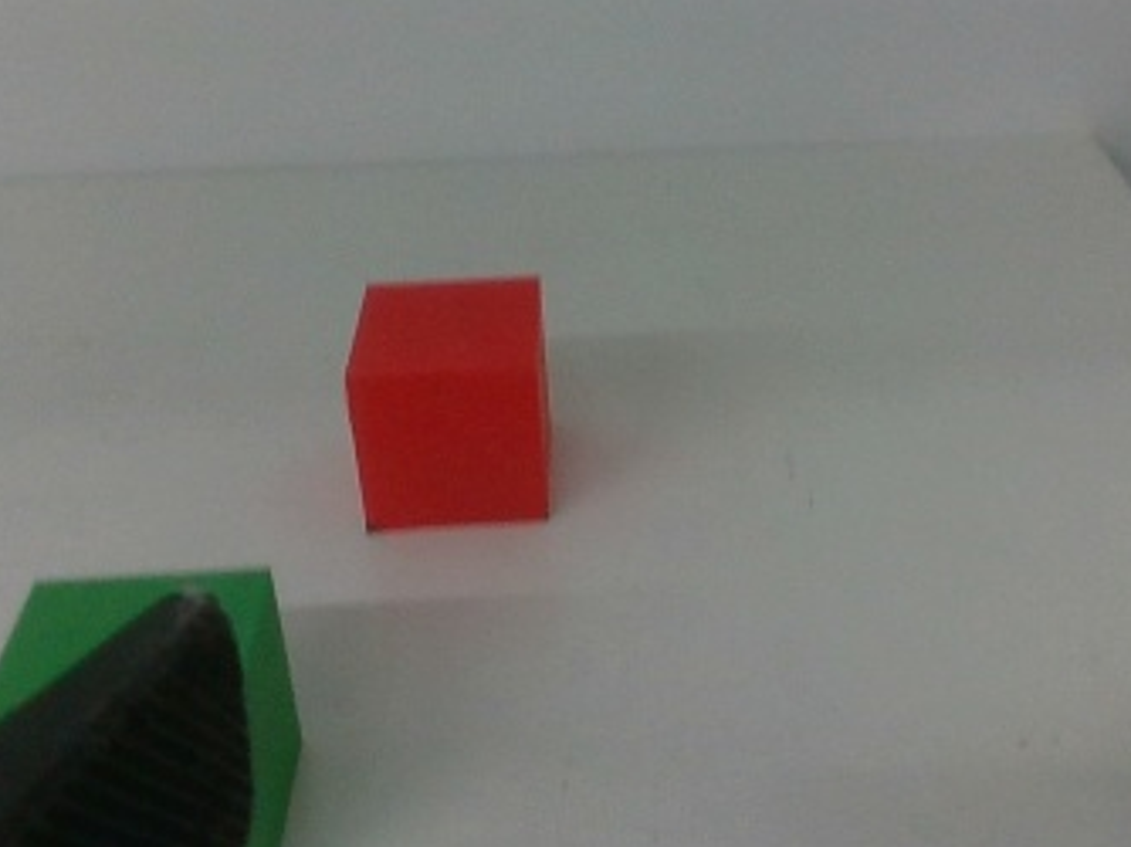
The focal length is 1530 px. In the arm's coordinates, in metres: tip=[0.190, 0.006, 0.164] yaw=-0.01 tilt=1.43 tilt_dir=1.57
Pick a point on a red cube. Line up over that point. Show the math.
Red cube: pixel (448, 401)
Where the gripper would land: below the image
Error right in the image ~ -0.054 m
Error up in the image ~ 0.243 m
Image right, in the arm's axes = (cos(yaw), sin(yaw)) = (cos(-0.01), sin(-0.01)) = (1.000, -0.010)
Image up, in the arm's axes = (-sin(yaw), cos(yaw)) = (0.010, 1.000)
Move = error right * image right + error up * image up = -0.054 * (1.000, -0.010) + 0.243 * (0.010, 1.000) = (-0.052, 0.244) m
New position = tip + move = (0.190, 0.006) + (-0.052, 0.244) = (0.138, 0.250) m
Distance to move = sqrt((-0.052)**2 + 0.244**2) = 0.249 m
Lined up before the move (within 0.02 m)? 0.249 >= 0.02, so no
